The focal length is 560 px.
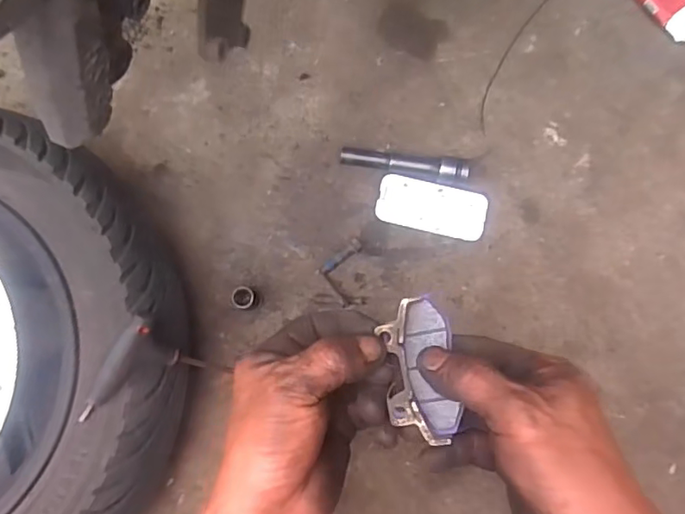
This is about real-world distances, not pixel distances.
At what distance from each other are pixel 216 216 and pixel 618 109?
1.211 ft

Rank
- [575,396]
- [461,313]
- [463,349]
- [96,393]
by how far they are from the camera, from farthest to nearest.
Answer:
[461,313] → [96,393] → [463,349] → [575,396]

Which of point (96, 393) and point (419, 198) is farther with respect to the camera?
point (419, 198)

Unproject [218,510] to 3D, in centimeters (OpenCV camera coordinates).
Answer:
(-5.9, 12.1, 26.7)

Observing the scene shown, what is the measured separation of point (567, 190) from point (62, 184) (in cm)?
40.1

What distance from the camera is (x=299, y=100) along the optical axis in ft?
1.607

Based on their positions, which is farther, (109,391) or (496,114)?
(496,114)

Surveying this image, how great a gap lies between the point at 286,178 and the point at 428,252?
0.447ft

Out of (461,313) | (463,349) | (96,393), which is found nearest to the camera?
(463,349)

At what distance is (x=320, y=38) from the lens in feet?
1.641

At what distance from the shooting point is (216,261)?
46.8 centimetres

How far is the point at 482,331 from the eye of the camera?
0.458m

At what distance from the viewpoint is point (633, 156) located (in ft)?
1.631

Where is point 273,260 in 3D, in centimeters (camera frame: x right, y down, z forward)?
(-5.8, 0.3, 46.8)

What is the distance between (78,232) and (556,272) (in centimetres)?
37.4

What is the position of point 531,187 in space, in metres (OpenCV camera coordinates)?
(0.164, -0.060, 0.485)

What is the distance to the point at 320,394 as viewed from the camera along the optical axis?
0.272 metres

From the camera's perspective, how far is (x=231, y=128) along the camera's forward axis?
0.484 m

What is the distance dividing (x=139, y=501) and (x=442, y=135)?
37.2cm

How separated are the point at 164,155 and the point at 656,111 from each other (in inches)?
17.26

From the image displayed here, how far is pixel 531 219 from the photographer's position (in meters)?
0.480

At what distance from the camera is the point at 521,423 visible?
251 millimetres

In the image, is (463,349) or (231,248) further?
(231,248)
